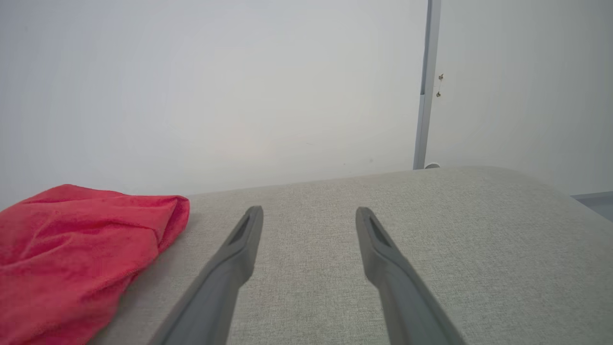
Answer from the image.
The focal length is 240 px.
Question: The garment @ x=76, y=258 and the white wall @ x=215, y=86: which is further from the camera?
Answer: The white wall

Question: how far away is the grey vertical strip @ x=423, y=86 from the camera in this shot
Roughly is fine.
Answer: 510 millimeters

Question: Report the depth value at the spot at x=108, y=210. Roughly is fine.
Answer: 234 millimeters

